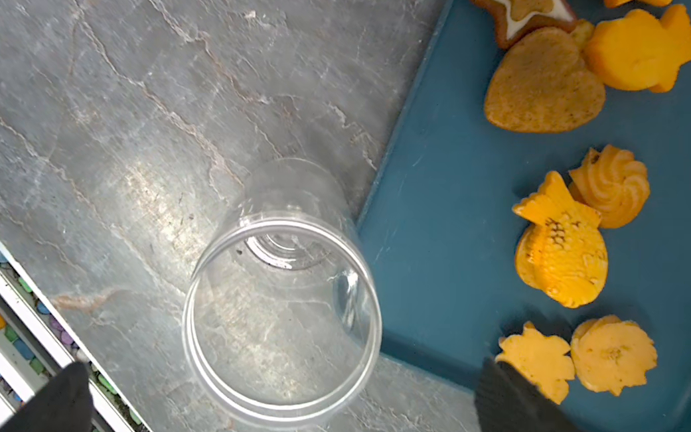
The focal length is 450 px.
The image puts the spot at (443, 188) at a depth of 258 mm.
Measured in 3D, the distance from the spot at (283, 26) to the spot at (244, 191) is 88 mm.
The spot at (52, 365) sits 287 mm from the camera.
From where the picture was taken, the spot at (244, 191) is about 249 mm away.
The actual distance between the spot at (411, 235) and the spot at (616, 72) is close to 125 mm.
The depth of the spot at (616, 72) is 227 mm.
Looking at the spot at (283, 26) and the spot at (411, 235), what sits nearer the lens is the spot at (283, 26).
